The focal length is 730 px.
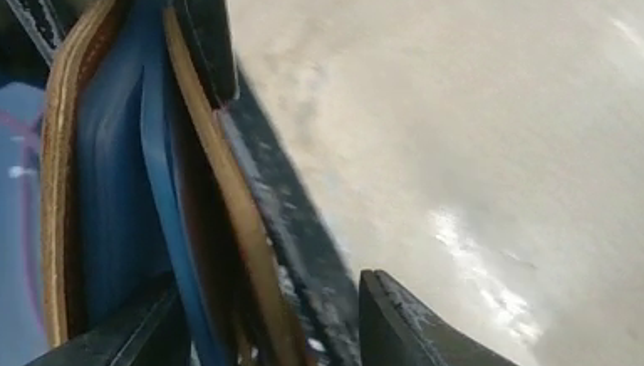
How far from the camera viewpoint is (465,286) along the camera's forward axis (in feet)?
0.908

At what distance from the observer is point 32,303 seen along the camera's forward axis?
468 mm

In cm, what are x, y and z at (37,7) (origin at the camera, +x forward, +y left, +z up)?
(11.2, 4.5, 2.8)

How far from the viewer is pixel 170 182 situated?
0.379ft

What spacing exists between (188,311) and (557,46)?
0.200 m

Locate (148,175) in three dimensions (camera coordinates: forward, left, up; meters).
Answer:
(0.118, 0.028, 0.001)

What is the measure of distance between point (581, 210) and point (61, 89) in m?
0.196

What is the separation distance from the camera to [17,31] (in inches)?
14.87

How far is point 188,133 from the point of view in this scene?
12.5cm

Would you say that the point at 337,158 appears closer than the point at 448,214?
No

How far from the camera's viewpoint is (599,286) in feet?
0.803

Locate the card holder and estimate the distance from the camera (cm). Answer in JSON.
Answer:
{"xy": [133, 145], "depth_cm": 11.7}

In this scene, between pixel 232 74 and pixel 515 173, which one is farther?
pixel 515 173

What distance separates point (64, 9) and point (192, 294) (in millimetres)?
51

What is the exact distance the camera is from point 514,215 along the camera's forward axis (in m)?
0.270

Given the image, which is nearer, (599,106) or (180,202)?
(180,202)

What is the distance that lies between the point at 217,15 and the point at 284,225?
23.0 centimetres

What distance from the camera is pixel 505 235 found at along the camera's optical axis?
0.271m
